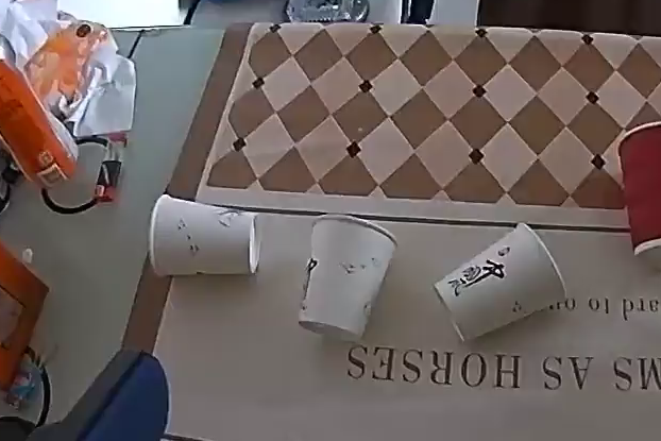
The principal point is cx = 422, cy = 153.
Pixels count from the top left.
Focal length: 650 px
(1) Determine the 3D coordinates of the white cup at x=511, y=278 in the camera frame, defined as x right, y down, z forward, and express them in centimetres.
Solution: [6.4, 9.1, 50.3]
